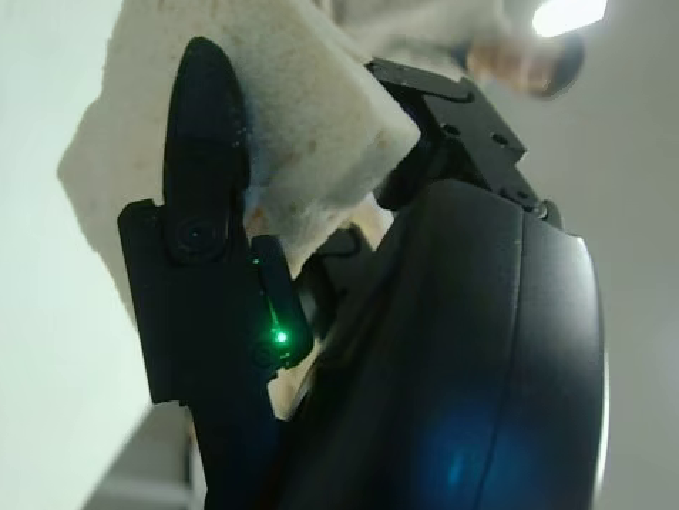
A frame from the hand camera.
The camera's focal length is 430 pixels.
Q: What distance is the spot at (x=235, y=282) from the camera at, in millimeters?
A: 76 mm
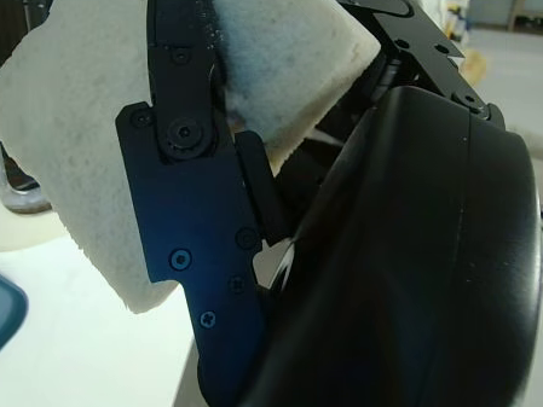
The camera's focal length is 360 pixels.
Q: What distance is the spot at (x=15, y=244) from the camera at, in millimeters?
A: 176 mm
